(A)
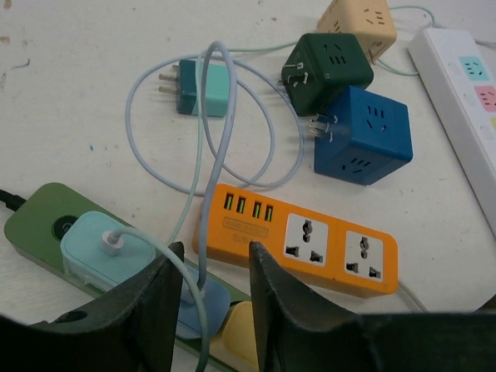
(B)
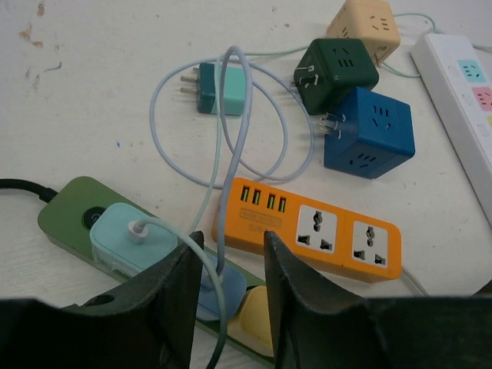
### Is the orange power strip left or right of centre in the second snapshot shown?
right

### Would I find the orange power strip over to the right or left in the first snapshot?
right

